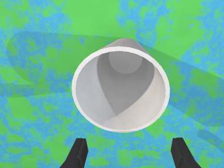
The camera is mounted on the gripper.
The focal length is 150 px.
Compute the norm of the vector from the spot at pixel column 67, row 6 to the spot at pixel column 23, row 104. Give it in centimeters. Number only. 17.8
In this picture, how far from the camera is the spot at pixel column 67, row 6, in centimeters? Number only. 19.2
Can you tell how far the cup at column 121, row 87 is from the camera, in centimeters? Number only. 18.5
How far is the cup at column 121, row 87 from the spot at pixel column 84, row 21, in centimeters? Number only. 9.5
In the actual world, the spot at pixel column 152, row 104 is how far from the spot at pixel column 159, row 129, in centimeters? Number only. 14.7
the depth at the spot at pixel column 159, row 129, in centimeters? Number only. 25.5
